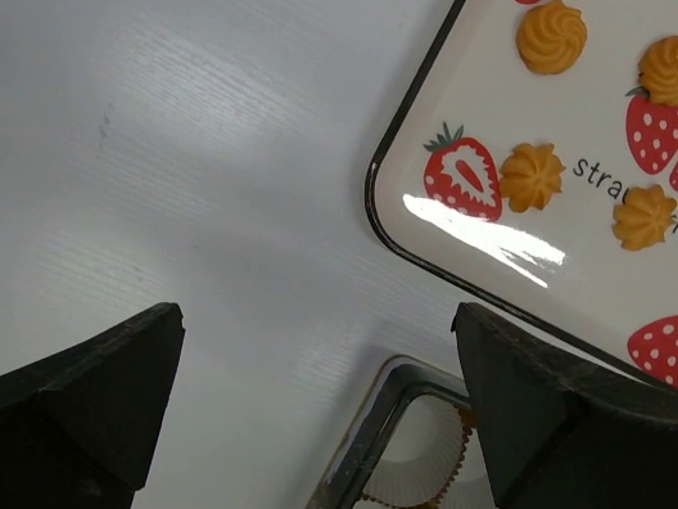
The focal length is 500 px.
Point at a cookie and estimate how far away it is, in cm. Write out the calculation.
Location: (552, 35)
Endpoints: (541, 5), (563, 71)
Size in pixels = sqrt((563 - 541)^2 + (71 - 5)^2) = 70 px
Real size: about 4.0 cm
Depth = focal length * real size / size in pixels = 500 * 4.0 / 70 = 28.6 cm
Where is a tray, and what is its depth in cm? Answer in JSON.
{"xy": [637, 309], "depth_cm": 34.9}
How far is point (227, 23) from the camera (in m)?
0.278
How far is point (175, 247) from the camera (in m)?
0.299
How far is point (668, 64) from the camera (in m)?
0.307
